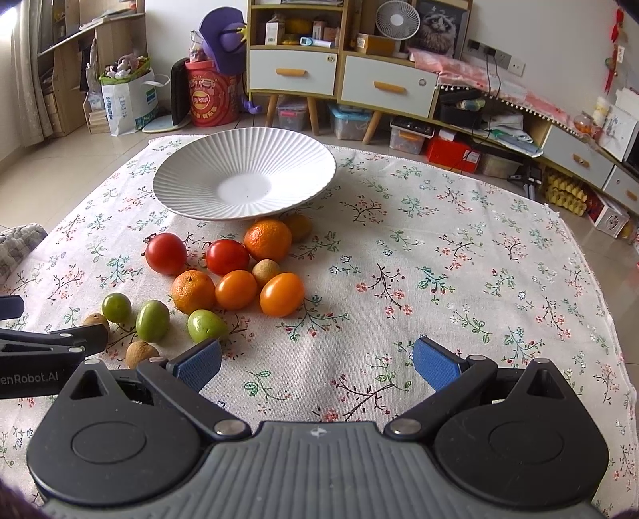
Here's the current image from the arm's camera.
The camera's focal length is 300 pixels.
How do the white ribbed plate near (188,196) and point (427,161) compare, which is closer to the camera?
the white ribbed plate near (188,196)
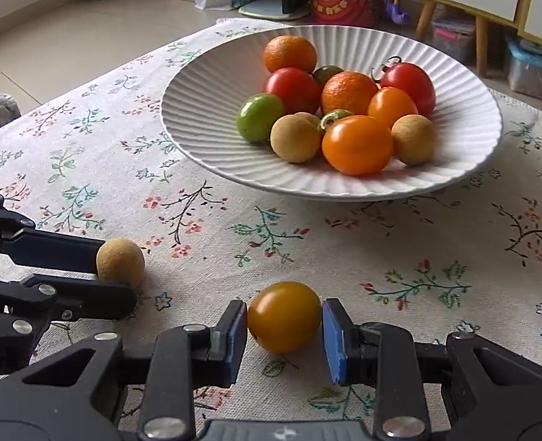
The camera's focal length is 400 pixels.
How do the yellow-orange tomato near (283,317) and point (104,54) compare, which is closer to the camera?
the yellow-orange tomato near (283,317)
